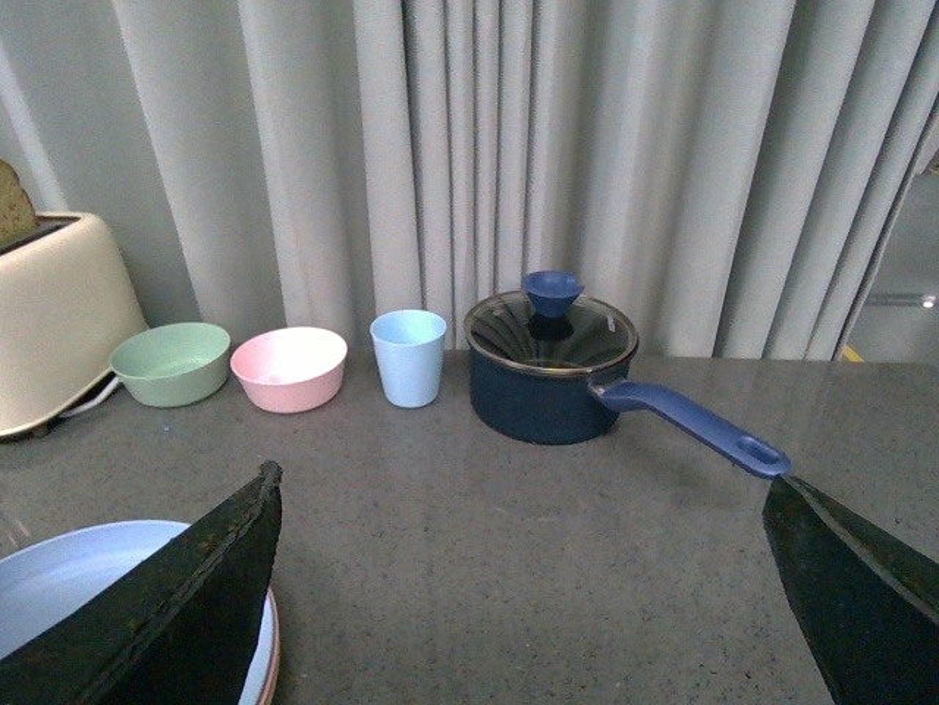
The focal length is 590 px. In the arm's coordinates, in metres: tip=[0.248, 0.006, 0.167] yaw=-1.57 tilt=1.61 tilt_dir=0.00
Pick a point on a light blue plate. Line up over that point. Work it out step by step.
Light blue plate: pixel (74, 588)
Going straight down, the gripper lands: below the picture
Offset right in the picture: about -0.277 m
Offset up in the picture: about 0.191 m
Picture right, in the arm's axes = (cos(yaw), sin(yaw)) = (cos(-1.57), sin(-1.57)) = (0.001, -1.000)
Picture up, in the arm's axes = (-sin(yaw), cos(yaw)) = (1.000, 0.001)
Move = offset right * picture right + offset up * picture up = -0.277 * (0.001, -1.000) + 0.191 * (1.000, 0.001) = (0.191, 0.277) m
Target = tip + move = (0.248, 0.006) + (0.191, 0.277) = (0.439, 0.283) m
Distance to move = sqrt(0.191^2 + 0.277^2) = 0.336 m
Already lined up (within 0.02 m)? 0.336 >= 0.02, so no
